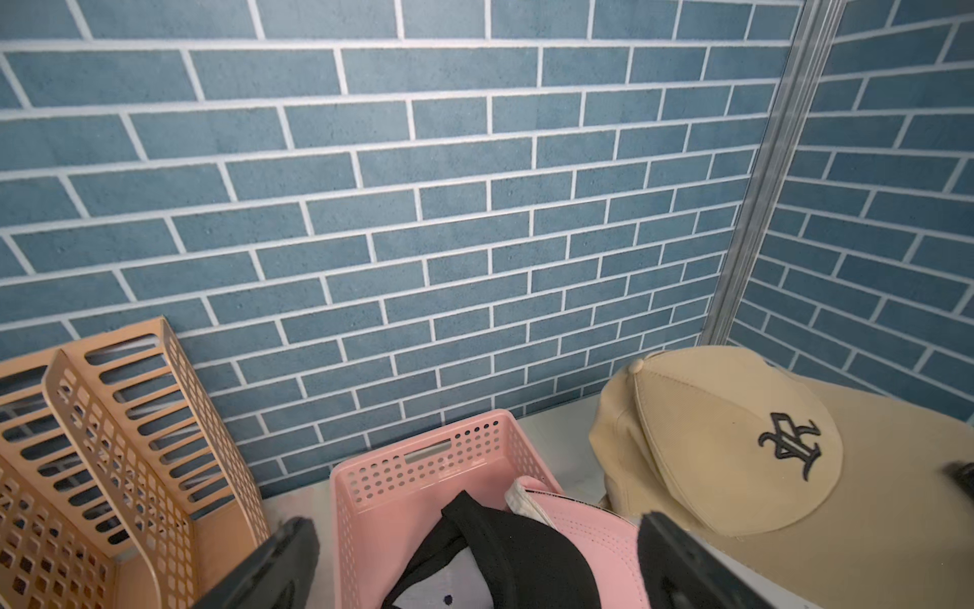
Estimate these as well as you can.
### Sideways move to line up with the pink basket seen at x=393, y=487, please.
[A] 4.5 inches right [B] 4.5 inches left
[B] 4.5 inches left

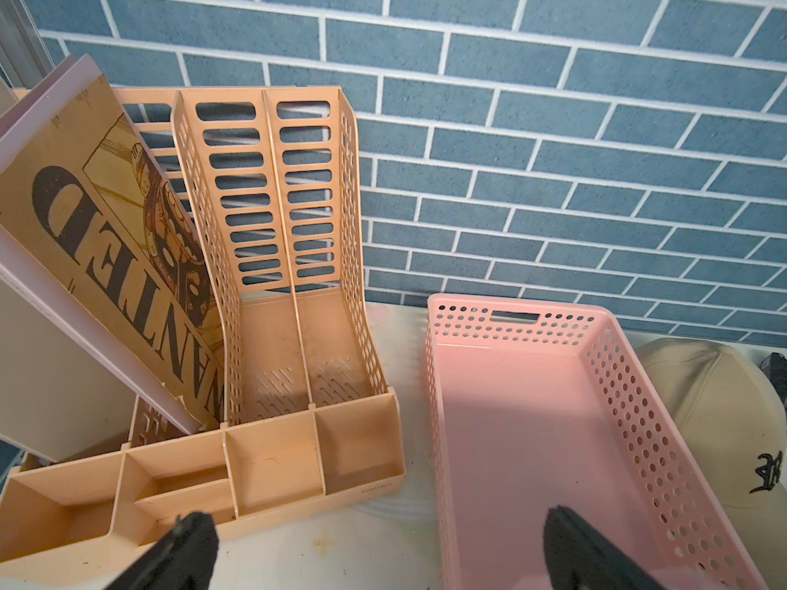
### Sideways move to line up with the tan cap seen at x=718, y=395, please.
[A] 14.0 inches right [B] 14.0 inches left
[A] 14.0 inches right

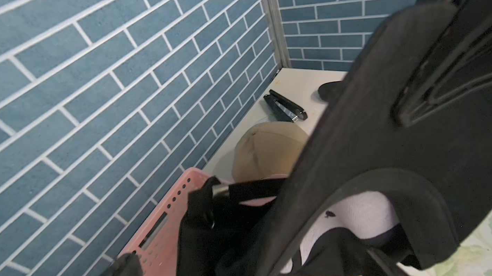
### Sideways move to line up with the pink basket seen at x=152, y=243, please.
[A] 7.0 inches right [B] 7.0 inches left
[B] 7.0 inches left

